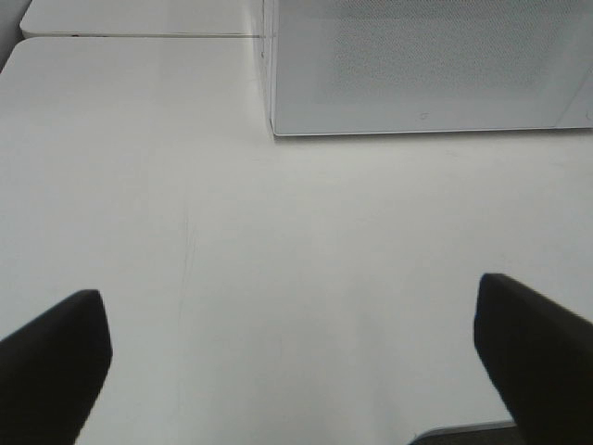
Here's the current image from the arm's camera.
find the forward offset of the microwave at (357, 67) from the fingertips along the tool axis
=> ~38.7 cm
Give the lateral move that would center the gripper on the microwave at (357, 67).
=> right 7.0 cm
